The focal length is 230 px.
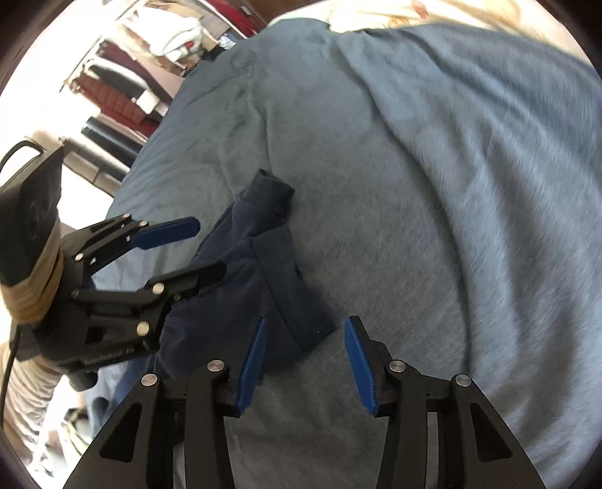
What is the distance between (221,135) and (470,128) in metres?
0.37

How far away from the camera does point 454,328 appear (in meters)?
0.10

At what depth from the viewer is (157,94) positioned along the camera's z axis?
809 mm

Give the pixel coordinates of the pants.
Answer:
[263, 263]

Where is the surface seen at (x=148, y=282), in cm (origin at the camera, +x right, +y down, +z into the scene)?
(-9.3, 1.3, 11.9)

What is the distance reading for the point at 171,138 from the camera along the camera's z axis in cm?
61.0

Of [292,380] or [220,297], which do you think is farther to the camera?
[220,297]

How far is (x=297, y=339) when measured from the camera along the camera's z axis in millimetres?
140

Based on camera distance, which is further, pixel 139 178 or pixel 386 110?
pixel 139 178

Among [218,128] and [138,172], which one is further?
[138,172]

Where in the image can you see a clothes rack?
(150,67)

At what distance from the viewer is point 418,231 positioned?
0.408ft

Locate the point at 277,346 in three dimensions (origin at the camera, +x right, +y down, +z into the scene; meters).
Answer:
(-0.017, 0.055, 0.143)

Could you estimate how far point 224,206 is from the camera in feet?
0.83

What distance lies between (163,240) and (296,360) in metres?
0.14

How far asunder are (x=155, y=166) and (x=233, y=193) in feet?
1.78

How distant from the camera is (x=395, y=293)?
122 mm

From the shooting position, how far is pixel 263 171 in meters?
0.23

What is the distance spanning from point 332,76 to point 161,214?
37.1 cm
